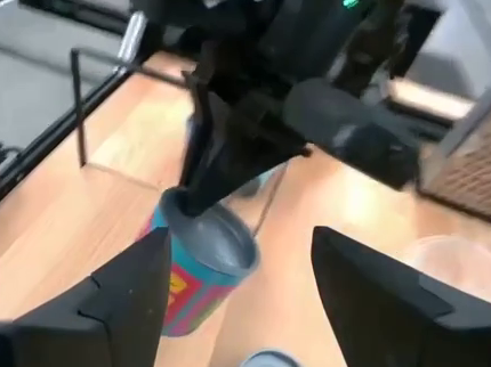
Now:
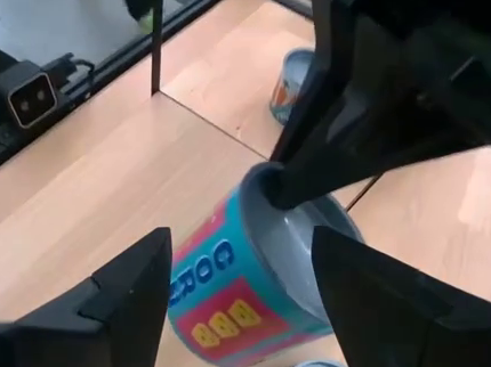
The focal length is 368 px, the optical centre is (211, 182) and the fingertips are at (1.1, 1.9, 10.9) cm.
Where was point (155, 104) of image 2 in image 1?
[86, 174]
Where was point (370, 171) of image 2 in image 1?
[241, 181]
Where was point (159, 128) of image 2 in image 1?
[93, 194]
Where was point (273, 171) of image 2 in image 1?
[181, 192]
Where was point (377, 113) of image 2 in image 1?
[231, 145]
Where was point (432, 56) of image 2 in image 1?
[250, 111]
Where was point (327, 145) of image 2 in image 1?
[208, 168]
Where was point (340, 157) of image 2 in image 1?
[220, 175]
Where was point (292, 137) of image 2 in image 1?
[189, 169]
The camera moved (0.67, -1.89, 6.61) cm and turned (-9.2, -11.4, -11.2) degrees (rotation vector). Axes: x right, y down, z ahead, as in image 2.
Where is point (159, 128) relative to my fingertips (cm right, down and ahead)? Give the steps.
In image 1: (93, 194)
Lens distortion: small
Corrected for the turn = (93, 194) rotated by (9.2, 11.4, 11.2) degrees = (174, 120)
Parallax in x = 174 - 159 = 15 px
Pixels from centre = 174 - 211 = -37 px
Depth = (focal length * move right - pixels from centre * move ahead) / parallax = (368 * 0.67 - (-37) * 6.61) / 15 = (246.56 - (-244.57)) / 15 = 491.13 / 15 = 32.7 cm
Right of the camera = (x - centre x) * depth / focal length = (159 - 211) * 32.7 / 368 = -4.6 cm
Down from the camera = (y - centre y) * depth / focal length = (128 - 182) * 32.7 / 368 = -4.8 cm
Offset = (right, down, depth) - fingertips = (-4.6, -4.8, 32.7) - (1.1, 1.9, 10.9) = (-5.7, -6.7, 21.8) cm
Would closing now pinch that exact spot? no
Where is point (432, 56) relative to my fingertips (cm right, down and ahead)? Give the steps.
In image 1: (250, 111)
Lens distortion: small
Corrected for the turn = (250, 111) rotated by (9.2, 11.4, 11.2) degrees = (351, 60)
Parallax in x = 351 - 432 = -81 px
Pixels from centre = 351 - 211 = 140 px
Depth = (focal length * move right - pixels from centre * move ahead) / parallax = (368 * 0.67 - 140 * 6.61) / (-81) = (246.56 - 925.4) / (-81) = -678.84 / (-81) = 8.4 cm
Right of the camera = (x - centre x) * depth / focal length = (432 - 211) * 8.4 / 368 = 5.0 cm
Down from the camera = (y - centre y) * depth / focal length = (56 - 182) * 8.4 / 368 = -2.9 cm
Offset = (right, down, depth) - fingertips = (5.0, -2.9, 8.4) - (1.1, 1.9, 10.9) = (3.9, -4.8, -2.5) cm
Would closing now pinch that exact spot? no
